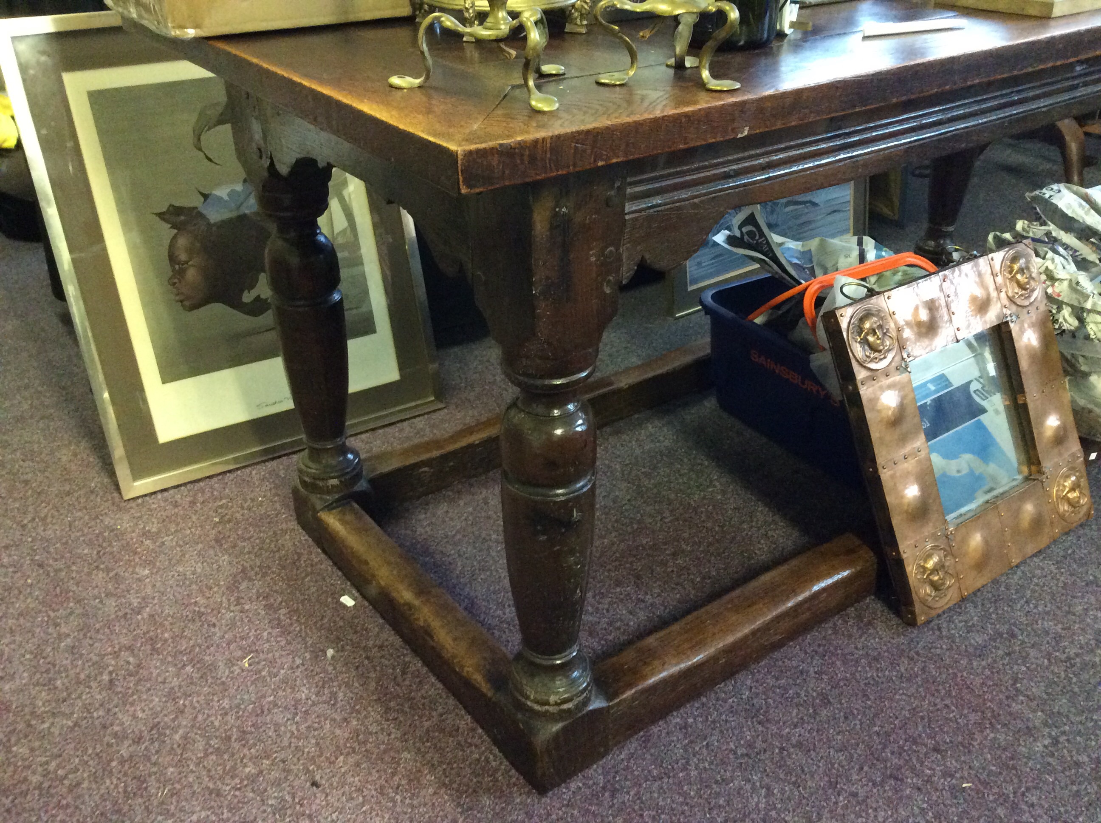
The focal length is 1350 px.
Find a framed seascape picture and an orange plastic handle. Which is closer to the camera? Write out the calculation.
Framed seascape picture: pixel (781, 222), depth ~ 273.5 cm
Orange plastic handle: pixel (852, 273), depth ~ 189.0 cm
Depths: 189.0 < 273.5
Closer: orange plastic handle
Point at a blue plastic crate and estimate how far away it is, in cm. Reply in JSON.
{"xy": [775, 382], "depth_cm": 205.3}
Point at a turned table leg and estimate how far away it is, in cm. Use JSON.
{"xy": [549, 413], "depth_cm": 136.5}
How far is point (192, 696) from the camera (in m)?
1.670
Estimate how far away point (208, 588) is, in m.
1.844
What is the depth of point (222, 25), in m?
1.506
